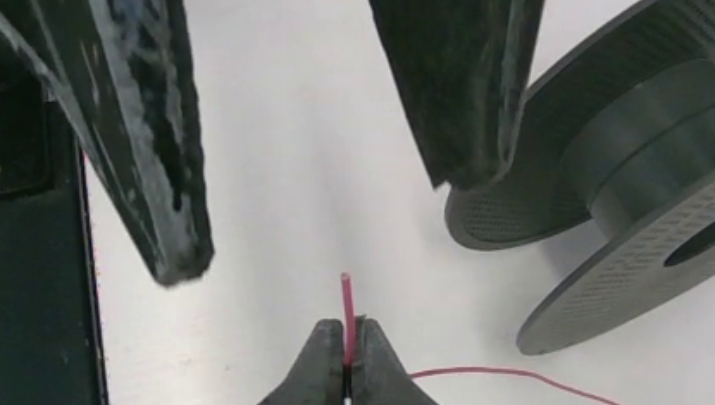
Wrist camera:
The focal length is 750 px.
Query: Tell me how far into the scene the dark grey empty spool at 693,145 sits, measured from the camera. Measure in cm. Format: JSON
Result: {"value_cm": 27.6}
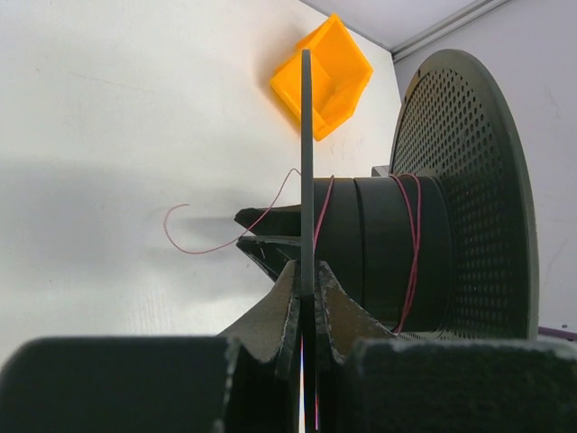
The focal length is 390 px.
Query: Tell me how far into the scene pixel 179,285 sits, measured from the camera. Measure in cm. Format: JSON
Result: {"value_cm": 43.8}
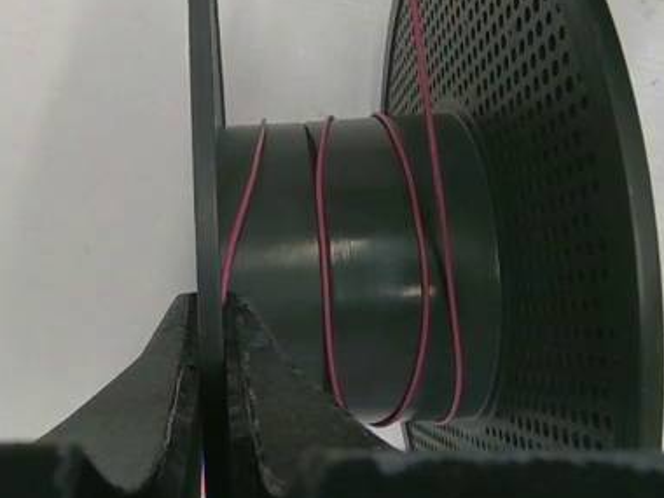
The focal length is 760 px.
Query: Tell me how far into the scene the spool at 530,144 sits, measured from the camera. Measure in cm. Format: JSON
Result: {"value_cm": 15.3}
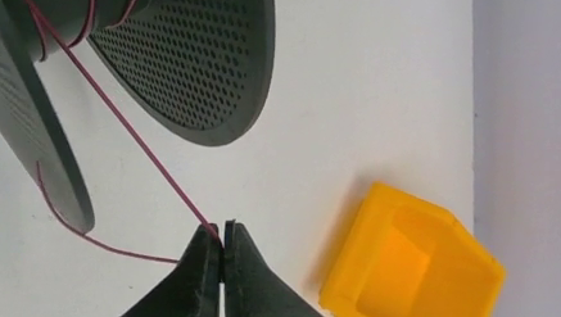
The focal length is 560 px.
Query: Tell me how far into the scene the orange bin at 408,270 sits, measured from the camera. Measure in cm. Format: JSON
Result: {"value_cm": 58.0}
